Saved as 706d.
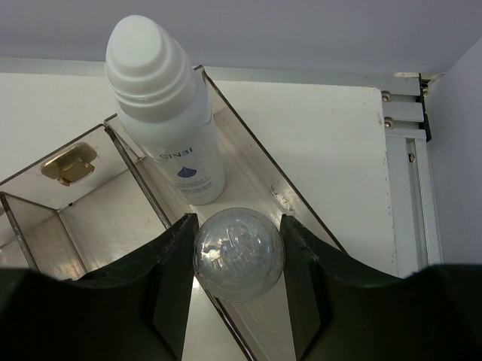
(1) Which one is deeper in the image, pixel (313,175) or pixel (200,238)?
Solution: pixel (313,175)
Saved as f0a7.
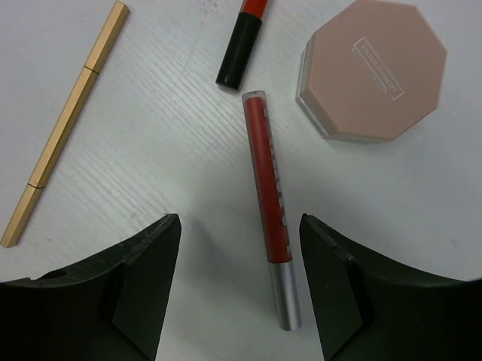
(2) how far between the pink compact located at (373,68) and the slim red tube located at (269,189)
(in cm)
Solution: 7.6
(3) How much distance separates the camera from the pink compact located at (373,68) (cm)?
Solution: 13.7
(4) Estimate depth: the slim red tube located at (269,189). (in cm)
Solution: 15.9
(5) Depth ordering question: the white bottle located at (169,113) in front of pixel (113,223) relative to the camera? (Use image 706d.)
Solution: Yep
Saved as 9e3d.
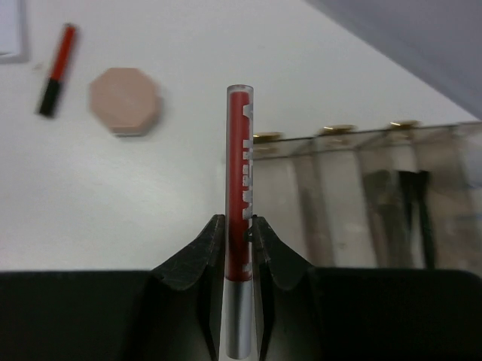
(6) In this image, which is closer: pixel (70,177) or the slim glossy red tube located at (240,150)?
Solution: slim glossy red tube located at (240,150)
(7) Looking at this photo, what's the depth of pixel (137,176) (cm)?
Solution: 30.0
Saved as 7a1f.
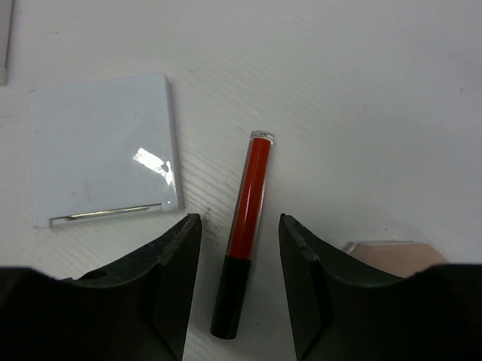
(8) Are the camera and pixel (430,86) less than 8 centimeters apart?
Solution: Nope
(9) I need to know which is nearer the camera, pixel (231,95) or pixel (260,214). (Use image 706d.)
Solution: pixel (260,214)
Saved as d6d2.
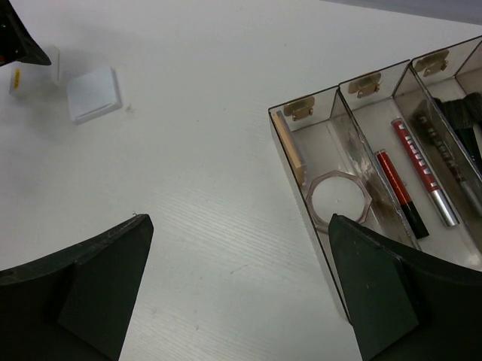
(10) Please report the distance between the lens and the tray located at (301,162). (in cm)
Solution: 29.0
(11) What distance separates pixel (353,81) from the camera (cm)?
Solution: 31.6
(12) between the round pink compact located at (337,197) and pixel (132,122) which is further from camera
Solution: pixel (132,122)
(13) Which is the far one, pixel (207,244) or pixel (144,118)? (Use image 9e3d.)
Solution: pixel (144,118)
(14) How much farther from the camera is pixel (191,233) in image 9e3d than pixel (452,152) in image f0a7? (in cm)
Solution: 13.4
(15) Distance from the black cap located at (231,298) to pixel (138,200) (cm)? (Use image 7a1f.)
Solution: 6.7
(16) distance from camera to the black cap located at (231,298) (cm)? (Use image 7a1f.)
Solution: 14.4
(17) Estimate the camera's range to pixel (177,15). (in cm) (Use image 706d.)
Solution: 25.3
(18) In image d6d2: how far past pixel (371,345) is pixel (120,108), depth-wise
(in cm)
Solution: 33.1
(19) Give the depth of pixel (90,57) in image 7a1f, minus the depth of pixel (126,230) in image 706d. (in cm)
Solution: -6.8
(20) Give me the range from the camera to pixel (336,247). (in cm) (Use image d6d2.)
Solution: 13.5
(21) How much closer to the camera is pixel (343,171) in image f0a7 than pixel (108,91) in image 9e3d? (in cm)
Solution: 11.4
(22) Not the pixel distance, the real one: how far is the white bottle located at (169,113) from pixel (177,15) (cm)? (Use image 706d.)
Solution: 17.7
